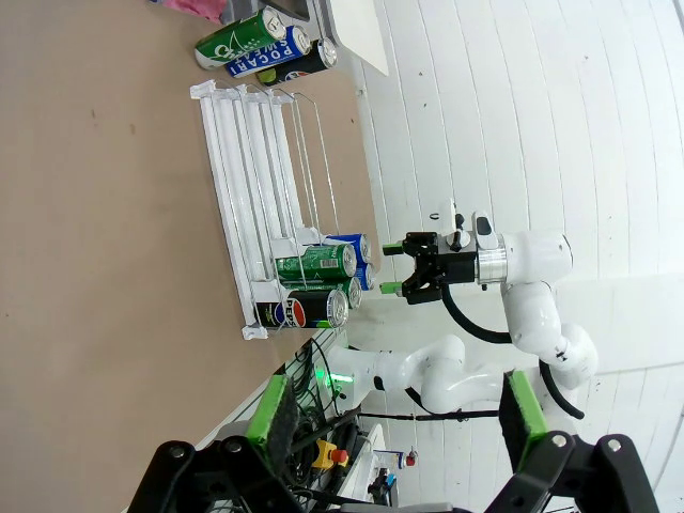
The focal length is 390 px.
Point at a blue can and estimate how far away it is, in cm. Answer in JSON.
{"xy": [295, 45], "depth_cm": 53.3}
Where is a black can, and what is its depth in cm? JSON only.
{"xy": [310, 309], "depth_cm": 53.1}
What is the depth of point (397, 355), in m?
1.059
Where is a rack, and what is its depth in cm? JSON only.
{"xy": [243, 117], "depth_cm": 57.3}
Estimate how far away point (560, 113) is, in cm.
157.8
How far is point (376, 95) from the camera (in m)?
1.934
